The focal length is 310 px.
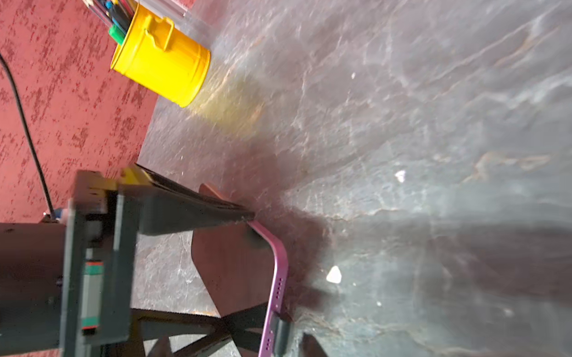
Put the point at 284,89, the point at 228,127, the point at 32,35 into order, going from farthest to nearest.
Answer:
the point at 32,35
the point at 228,127
the point at 284,89

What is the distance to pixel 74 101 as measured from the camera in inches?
21.39

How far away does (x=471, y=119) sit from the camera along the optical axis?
15.1cm

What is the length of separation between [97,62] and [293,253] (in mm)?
609

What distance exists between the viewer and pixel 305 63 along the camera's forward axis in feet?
0.85

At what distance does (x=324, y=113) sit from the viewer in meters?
0.22

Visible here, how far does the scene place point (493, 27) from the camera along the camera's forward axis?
158 millimetres

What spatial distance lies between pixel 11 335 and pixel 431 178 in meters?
0.19

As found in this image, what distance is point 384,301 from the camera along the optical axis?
14.9 cm

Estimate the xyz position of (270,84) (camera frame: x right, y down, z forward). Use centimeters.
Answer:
(-1.7, -8.1, 28.9)

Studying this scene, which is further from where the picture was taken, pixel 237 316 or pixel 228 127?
pixel 228 127

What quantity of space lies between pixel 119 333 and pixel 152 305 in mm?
217

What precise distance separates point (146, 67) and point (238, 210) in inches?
11.95

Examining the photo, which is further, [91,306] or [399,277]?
[399,277]

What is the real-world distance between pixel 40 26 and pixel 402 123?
66.6 cm

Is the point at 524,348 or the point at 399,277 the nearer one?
the point at 524,348

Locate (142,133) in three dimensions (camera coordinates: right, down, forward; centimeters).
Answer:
(-31.8, -9.4, 63.4)

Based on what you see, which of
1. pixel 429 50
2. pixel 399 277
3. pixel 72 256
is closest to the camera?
pixel 72 256

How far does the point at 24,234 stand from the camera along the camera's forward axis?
0.12 metres

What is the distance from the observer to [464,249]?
0.14 m

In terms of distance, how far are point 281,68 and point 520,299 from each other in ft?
0.74

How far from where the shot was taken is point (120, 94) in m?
0.61

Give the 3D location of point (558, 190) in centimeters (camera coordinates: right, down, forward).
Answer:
(8.9, 0.4, 12.2)
